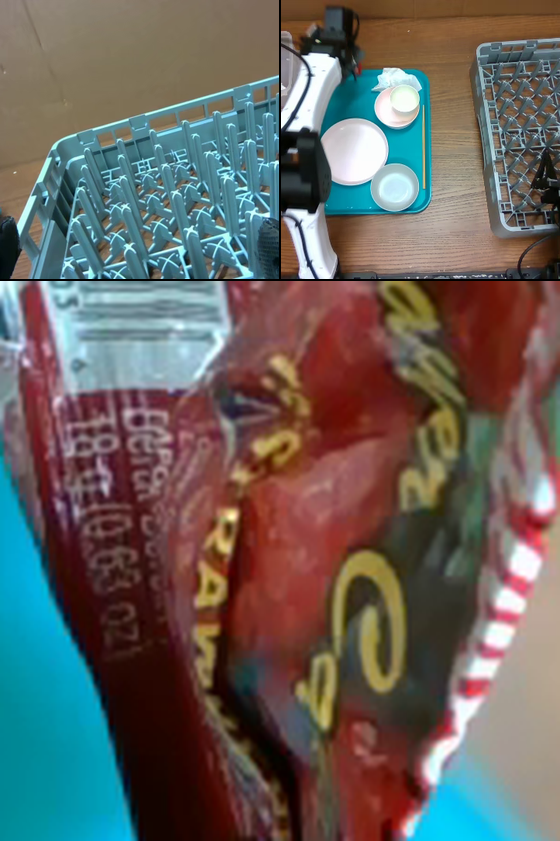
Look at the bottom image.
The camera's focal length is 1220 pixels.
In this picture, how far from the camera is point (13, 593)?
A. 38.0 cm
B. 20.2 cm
B. 20.2 cm

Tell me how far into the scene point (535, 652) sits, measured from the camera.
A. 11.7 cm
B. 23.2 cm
B. 23.2 cm

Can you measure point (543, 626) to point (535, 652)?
0.5 cm

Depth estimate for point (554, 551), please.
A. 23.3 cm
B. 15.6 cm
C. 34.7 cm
A. 23.3 cm

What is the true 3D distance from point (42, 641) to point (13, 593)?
1.0 cm

